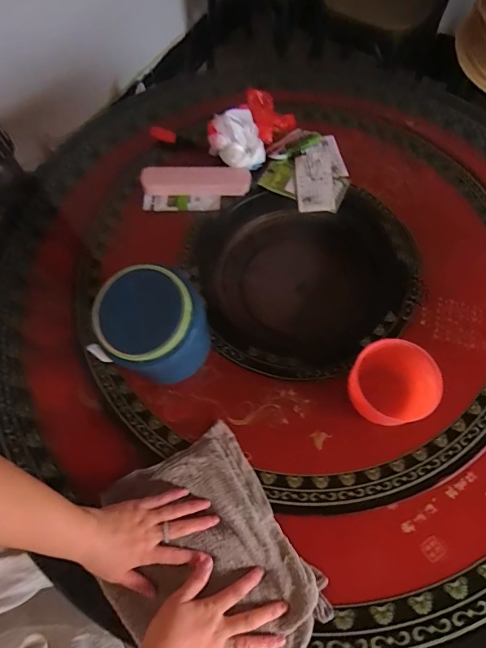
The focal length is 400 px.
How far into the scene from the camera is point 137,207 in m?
0.71

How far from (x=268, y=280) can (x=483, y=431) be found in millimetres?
409

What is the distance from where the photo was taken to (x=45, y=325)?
0.67 m

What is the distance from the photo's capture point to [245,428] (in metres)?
0.57

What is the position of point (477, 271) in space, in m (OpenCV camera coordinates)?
(0.394, -0.089, 0.668)

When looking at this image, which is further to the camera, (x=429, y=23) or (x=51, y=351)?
(x=429, y=23)

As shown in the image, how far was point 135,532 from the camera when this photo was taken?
1.654 ft

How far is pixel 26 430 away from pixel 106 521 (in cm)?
21.4

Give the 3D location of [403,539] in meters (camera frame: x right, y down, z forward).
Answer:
(0.219, 0.294, 0.543)

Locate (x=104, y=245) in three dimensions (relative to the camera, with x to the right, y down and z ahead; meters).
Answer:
(-0.244, -0.138, 0.705)

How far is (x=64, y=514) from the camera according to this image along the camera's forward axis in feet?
1.43

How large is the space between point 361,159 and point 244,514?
66.7cm

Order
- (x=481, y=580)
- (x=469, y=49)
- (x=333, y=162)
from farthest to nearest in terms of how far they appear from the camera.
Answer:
(x=469, y=49) → (x=333, y=162) → (x=481, y=580)

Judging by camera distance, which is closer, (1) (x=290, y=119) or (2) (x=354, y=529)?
(2) (x=354, y=529)

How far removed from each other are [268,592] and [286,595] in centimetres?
2.2

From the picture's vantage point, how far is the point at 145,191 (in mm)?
711

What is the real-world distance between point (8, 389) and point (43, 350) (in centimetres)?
8.3

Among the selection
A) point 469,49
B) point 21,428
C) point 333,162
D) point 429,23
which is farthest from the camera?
point 429,23

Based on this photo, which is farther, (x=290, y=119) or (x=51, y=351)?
(x=290, y=119)

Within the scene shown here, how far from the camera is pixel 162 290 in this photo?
52.8 cm

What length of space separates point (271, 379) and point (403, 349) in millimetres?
190

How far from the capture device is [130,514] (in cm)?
51.0

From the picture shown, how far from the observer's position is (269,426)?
572mm
